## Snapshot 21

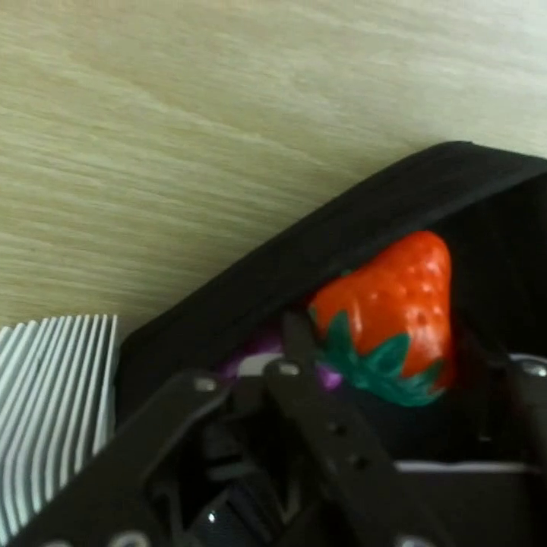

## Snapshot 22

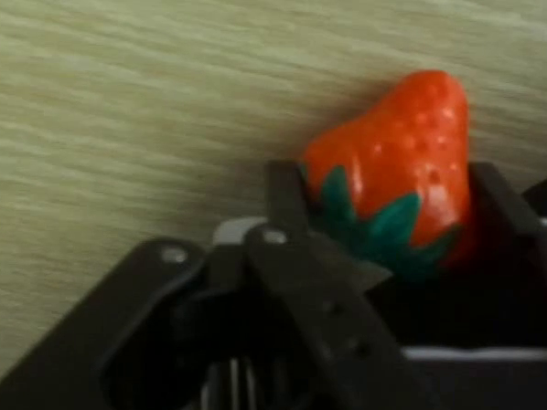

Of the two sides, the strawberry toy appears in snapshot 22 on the right.
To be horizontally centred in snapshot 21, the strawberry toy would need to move left.
